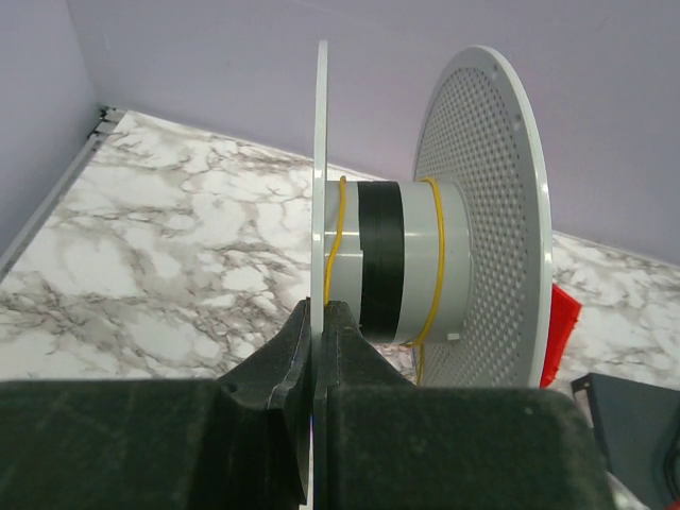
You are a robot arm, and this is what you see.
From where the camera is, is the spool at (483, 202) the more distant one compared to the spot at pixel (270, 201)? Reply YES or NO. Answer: NO.
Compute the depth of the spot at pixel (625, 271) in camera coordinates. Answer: 74.6cm.
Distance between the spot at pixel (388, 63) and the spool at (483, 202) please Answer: 47.6cm.
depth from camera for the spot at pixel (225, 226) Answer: 59.4cm.
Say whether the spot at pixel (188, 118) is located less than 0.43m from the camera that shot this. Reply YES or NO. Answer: NO.
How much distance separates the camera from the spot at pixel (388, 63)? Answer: 56.2cm.
